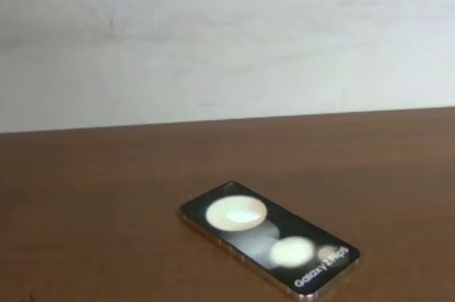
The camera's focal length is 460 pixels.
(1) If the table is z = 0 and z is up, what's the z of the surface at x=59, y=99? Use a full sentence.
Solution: Relative to the table, the height of the surface at x=59, y=99 is 1.8 in.
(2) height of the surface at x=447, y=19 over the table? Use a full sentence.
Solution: Measured up from the table, the surface at x=447, y=19 is at 4.7 in.
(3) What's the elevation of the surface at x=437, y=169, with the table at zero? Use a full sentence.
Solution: Measured up from the table, the surface at x=437, y=169 is at 0.0 in.
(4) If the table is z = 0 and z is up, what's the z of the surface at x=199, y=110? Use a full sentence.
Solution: Relative to the table, the height of the surface at x=199, y=110 is 0.7 in.
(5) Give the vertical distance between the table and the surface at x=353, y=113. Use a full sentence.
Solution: Relative to the table, the height of the surface at x=353, y=113 is 0.0 in.
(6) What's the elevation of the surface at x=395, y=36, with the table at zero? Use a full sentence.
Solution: Measured up from the table, the surface at x=395, y=36 is at 4.0 in.
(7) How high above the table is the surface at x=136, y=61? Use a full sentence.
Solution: The surface at x=136, y=61 is 3.6 in above the table.
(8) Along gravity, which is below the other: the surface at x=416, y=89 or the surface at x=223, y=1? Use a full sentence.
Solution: Of the surface at x=416, y=89 and the surface at x=223, y=1, the surface at x=416, y=89 is lower.
